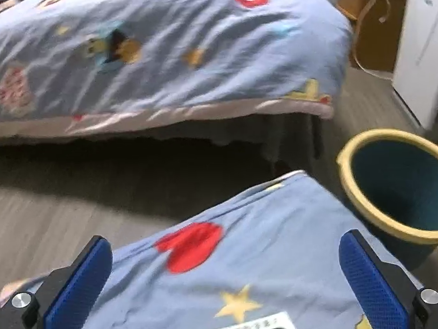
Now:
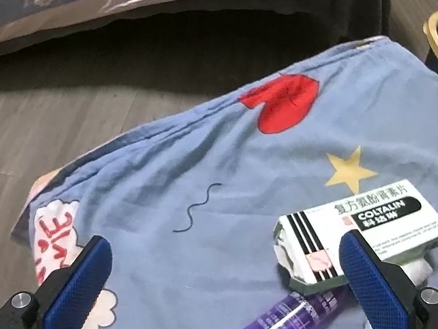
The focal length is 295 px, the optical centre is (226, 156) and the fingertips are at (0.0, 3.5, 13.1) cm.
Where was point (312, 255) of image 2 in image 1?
out of view
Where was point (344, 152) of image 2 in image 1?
[235, 289]
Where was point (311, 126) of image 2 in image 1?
[210, 267]
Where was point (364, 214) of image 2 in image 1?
out of view
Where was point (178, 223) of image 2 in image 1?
out of view
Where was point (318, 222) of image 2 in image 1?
out of view
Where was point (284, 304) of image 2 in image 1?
out of view
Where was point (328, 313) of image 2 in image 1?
out of view
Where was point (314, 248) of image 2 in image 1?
out of view
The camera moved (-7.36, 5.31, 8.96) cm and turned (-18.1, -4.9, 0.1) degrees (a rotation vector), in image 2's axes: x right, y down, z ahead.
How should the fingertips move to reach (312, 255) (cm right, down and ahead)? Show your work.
Match in image 1: out of view, so can't triangulate
Depth by eye ≈ 18.4 cm
Right of the camera ≈ 5.7 cm
Down from the camera ≈ 6.6 cm
From the fingertips = (right, down, depth) - fingertips = (5.7, 6.6, 18.4) - (0.0, 3.5, 13.1) = (5.7, 3.1, 5.3) cm
Is that point where the fingertips would close? no
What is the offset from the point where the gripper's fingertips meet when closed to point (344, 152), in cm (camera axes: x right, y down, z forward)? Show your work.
Match in image 1: (235, 289)
Lens distortion: too large to triangulate
Depth by eye ≈ 26.7 cm
Right of the camera ≈ 11.3 cm
Down from the camera ≈ -0.4 cm
From the fingertips = (right, down, depth) - fingertips = (11.3, -0.4, 26.7) - (0.0, 3.5, 13.1) = (11.3, -3.9, 13.6) cm
Is that point where the fingertips would close? no
